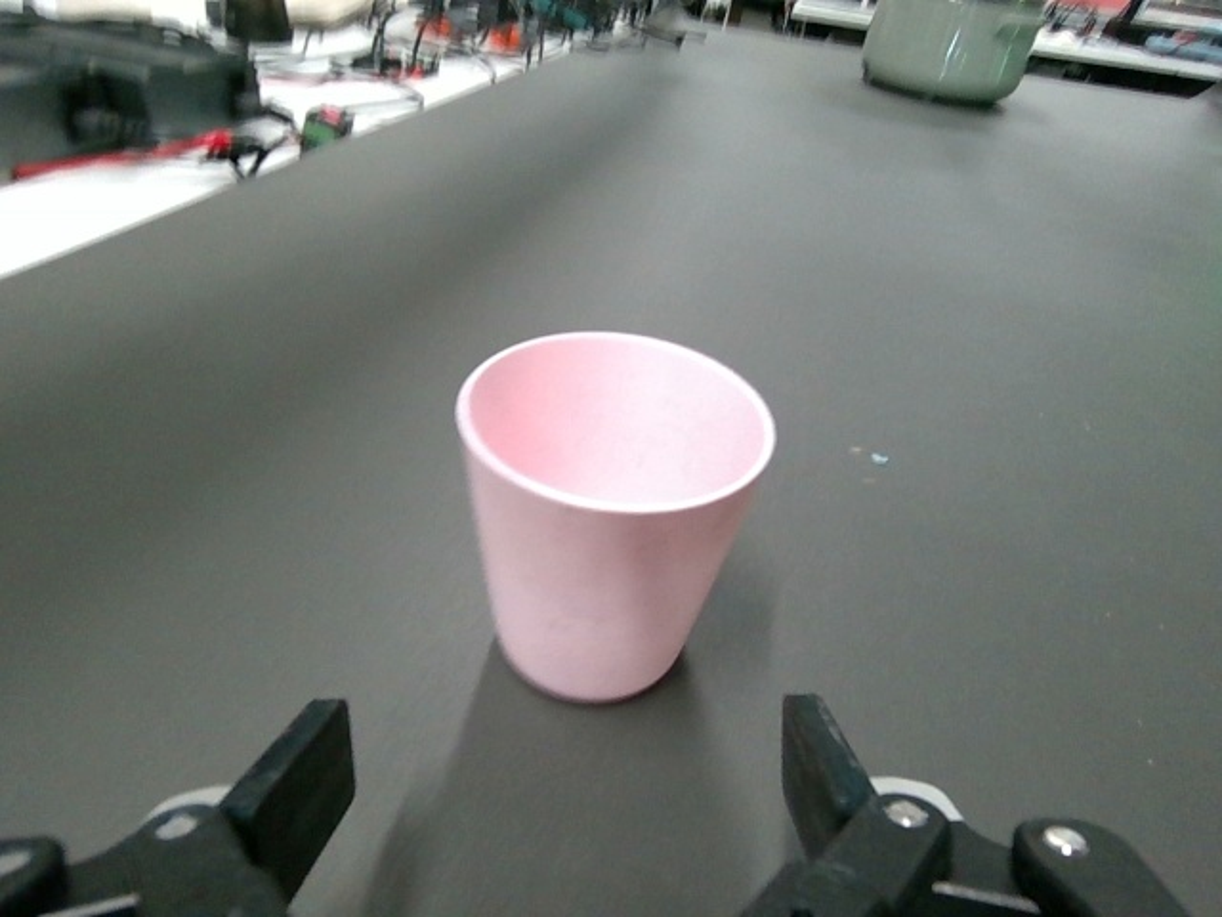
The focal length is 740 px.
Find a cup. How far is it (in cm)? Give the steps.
Position in the image: (617, 449)
Edges: (599, 333), (661, 675)
Size in the image = √((661 − 599)² + (675 − 333)²) = 348 px
Actual size ≈ 9.7 cm
Depth = focal length × actual size / size in the image = 740 × 9.7 / 348 = 20.6 cm
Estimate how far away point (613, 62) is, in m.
1.069
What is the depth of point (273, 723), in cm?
19.1
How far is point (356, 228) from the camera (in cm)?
46.4
